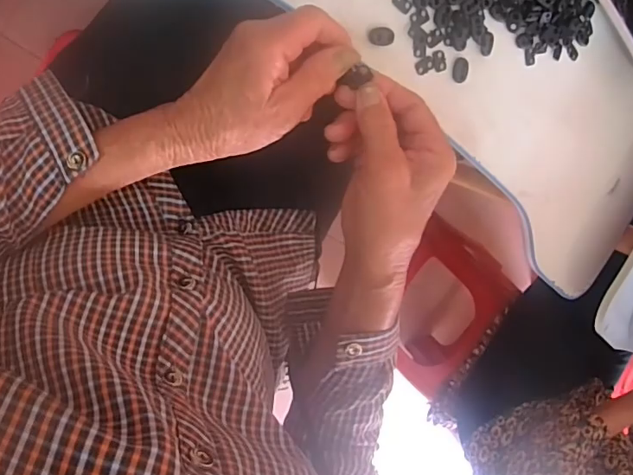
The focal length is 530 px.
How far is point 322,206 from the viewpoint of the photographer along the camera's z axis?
1.592ft

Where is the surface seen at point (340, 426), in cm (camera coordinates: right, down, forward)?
(2.6, 15.6, 42.4)

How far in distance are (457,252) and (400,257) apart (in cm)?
92.3

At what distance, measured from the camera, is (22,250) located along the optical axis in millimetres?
334

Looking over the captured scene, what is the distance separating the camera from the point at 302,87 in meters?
0.324

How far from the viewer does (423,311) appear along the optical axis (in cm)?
148.4

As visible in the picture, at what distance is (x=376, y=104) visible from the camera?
0.344 m

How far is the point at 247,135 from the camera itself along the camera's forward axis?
319mm

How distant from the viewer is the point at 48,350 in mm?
251

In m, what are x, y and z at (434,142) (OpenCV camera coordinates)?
(0.081, -0.060, 0.348)

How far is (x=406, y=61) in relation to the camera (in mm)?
436

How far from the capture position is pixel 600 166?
0.597 metres

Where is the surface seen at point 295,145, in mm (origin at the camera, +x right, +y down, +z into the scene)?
(-19, -81, 468)
